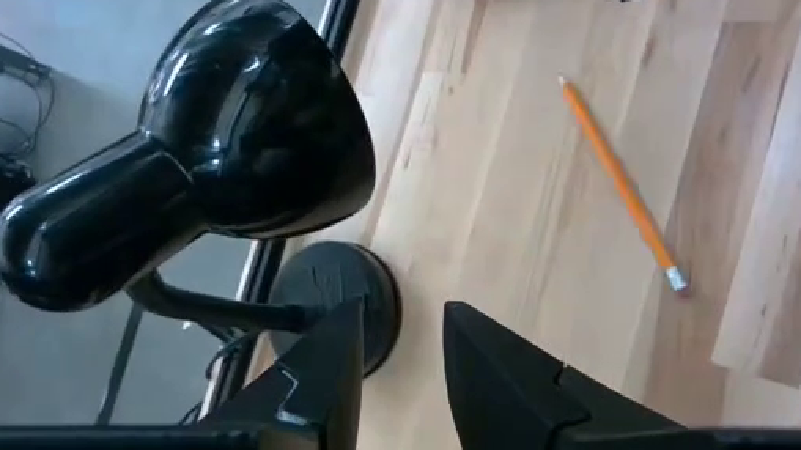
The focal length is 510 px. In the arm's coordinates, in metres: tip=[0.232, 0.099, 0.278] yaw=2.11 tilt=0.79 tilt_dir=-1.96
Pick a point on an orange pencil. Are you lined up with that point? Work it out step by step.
Orange pencil: at (639, 213)
Where the gripper would land if lowered straight down: (598, 354)
Offset right in the picture: about 0.036 m
Offset up in the picture: about 0.095 m
Picture right, in the arm's axes = (cos(yaw), sin(yaw)) = (cos(2.11), sin(2.11)) = (-0.513, 0.858)
Picture up, in the arm's axes = (-sin(yaw), cos(yaw)) = (-0.858, -0.513)
Move = offset right * picture right + offset up * picture up = 0.036 * (-0.513, 0.858) + 0.095 * (-0.858, -0.513) = (-0.100, -0.018) m
New position = tip + move = (0.232, 0.099) + (-0.100, -0.018) = (0.132, 0.081) m
Distance to move = sqrt((-0.100)^2 + (-0.018)^2) = 0.102 m
Lined up (within 0.02 m)? 0.102 >= 0.02, so no
